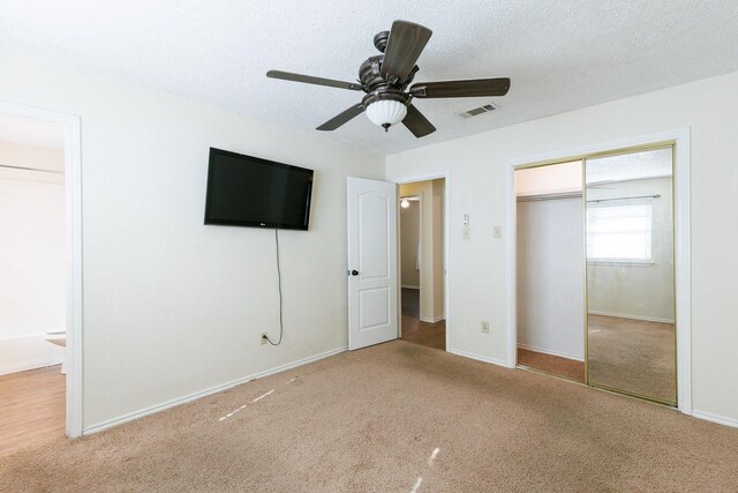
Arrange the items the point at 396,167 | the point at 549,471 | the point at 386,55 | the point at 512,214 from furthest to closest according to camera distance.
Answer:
the point at 396,167 → the point at 512,214 → the point at 549,471 → the point at 386,55

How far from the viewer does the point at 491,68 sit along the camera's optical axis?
218 centimetres

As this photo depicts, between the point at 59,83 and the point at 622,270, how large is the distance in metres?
4.43

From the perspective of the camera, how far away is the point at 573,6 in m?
1.62

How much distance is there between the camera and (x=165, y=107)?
2.53 metres

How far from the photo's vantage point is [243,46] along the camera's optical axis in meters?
1.94

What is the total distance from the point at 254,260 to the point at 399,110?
2003 millimetres

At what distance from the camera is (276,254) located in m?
3.24

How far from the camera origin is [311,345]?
3566 mm

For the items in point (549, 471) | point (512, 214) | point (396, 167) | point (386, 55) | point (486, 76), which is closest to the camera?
point (386, 55)

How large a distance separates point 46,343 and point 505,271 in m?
4.80

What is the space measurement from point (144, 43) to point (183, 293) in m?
1.73

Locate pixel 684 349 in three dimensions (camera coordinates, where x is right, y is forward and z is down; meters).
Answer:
(2.33, 2.43, 0.76)

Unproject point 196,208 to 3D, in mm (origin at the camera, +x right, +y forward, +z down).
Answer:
(-1419, 2703, -313)

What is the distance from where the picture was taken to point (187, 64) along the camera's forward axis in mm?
2135

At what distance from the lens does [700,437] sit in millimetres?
2117

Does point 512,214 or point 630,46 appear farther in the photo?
point 512,214

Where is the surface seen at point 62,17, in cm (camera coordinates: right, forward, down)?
(-159, 170, -118)

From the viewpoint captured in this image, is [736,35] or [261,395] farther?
[261,395]

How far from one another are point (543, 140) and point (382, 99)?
2098 mm

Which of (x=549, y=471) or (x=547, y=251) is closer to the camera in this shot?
(x=549, y=471)

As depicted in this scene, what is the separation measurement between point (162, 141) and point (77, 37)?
76 cm

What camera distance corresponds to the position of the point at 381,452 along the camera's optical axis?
1.99 metres
